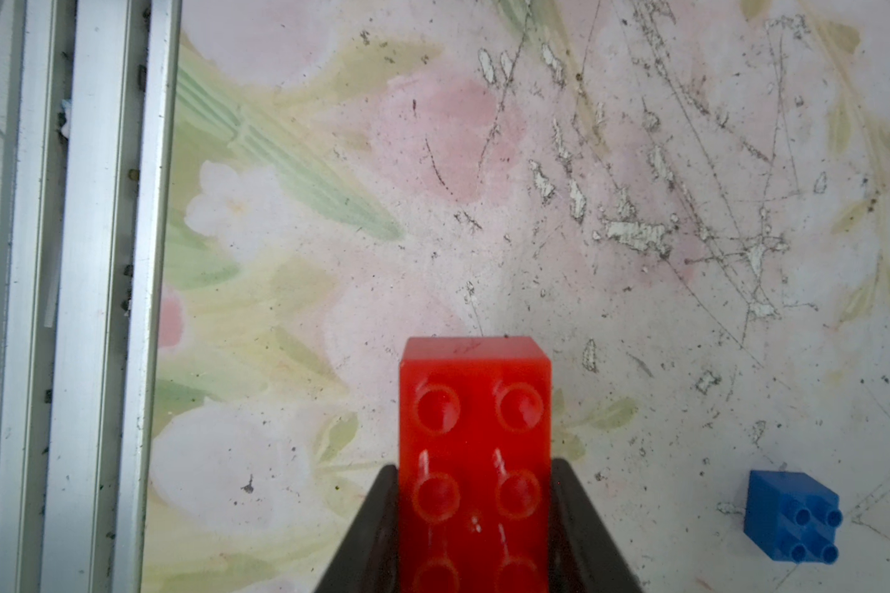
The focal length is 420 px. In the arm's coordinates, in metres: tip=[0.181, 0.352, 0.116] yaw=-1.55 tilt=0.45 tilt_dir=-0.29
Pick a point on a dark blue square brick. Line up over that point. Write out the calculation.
Dark blue square brick: at (791, 517)
Spot straight below the gripper: (470, 488)
Error right in the picture ≈ 0.164 m
Error up in the picture ≈ -0.070 m
Picture right, in the arm's axes = (cos(yaw), sin(yaw)) = (cos(-1.55), sin(-1.55)) = (0.021, -1.000)
Picture up, in the arm's axes = (-sin(yaw), cos(yaw)) = (1.000, 0.021)
Move = error right × picture right + error up × picture up = 0.164 × (0.021, -1.000) + (-0.070) × (1.000, 0.021) = (-0.067, -0.165) m
Goal = tip + move = (0.181, 0.352) + (-0.067, -0.165) = (0.114, 0.187) m
Length of the move = √((-0.067)² + (-0.165)²) = 0.178 m
Lined up already (within 0.02 m)? 0.178 ≥ 0.02, so no
